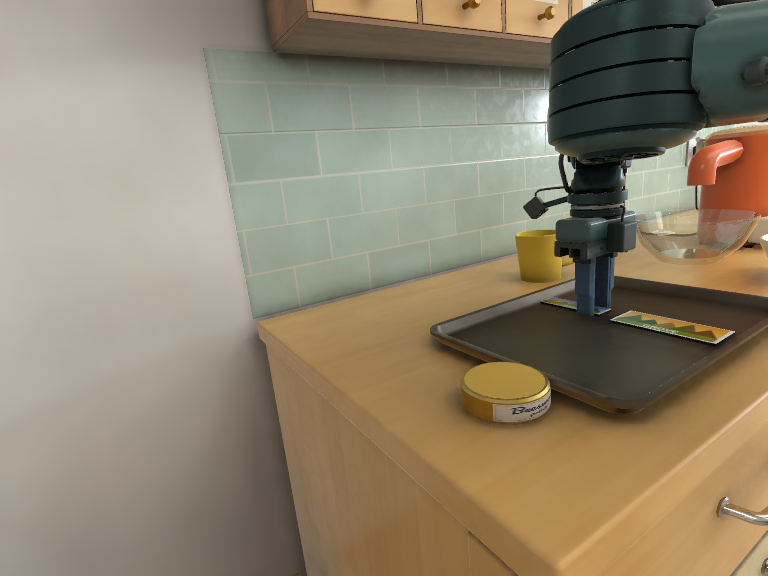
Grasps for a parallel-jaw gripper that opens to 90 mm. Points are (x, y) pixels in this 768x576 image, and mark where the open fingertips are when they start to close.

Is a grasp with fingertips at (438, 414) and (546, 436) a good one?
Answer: No

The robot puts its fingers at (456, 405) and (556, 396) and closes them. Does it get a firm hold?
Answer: Yes

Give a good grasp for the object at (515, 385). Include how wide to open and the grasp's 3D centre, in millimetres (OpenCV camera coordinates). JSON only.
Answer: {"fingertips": [[455, 395], [556, 399]], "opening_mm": 90, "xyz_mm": [111, 101, 394]}

